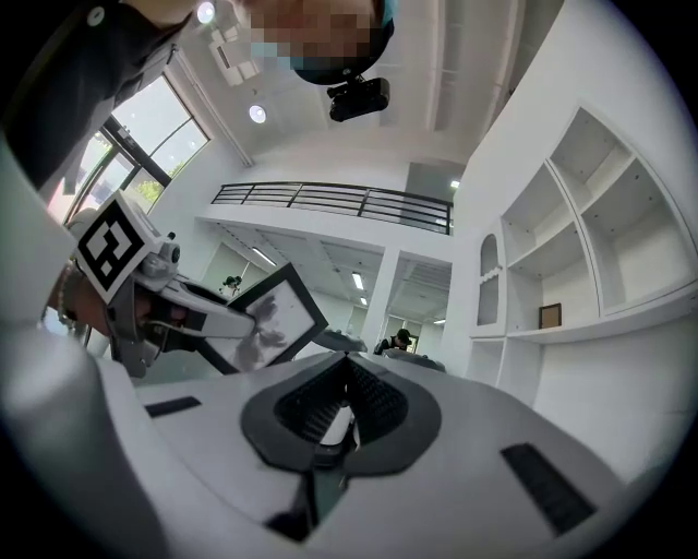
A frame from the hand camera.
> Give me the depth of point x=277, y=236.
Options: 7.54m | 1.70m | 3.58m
3.58m
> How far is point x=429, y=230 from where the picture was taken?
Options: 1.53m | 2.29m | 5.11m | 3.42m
2.29m
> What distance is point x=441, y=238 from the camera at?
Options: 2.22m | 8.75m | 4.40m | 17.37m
2.22m
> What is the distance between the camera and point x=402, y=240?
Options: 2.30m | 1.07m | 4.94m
2.30m
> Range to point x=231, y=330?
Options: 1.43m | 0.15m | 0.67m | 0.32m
0.15m
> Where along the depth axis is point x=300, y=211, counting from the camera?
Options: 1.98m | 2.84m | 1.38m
2.84m
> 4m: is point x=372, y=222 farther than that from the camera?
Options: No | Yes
No
